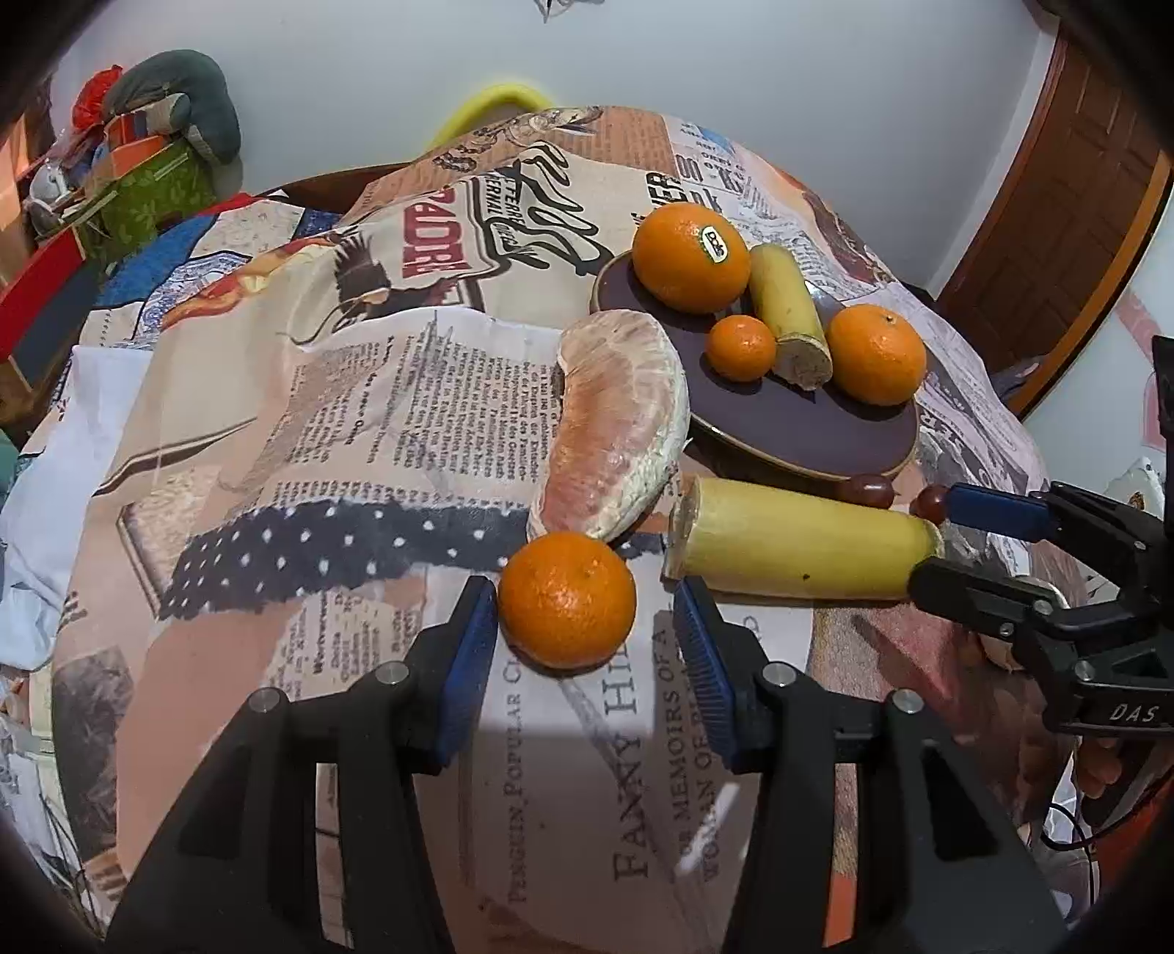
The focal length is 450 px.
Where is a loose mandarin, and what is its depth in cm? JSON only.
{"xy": [566, 601], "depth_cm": 10.4}
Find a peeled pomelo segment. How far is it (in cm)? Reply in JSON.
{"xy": [616, 433], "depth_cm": 14.4}
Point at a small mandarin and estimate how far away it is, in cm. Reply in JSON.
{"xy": [741, 346], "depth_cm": 19.2}
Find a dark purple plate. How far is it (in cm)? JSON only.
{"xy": [792, 433], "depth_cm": 19.2}
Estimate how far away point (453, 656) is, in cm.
8.2
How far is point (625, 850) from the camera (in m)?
0.087
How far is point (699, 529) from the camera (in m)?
0.128
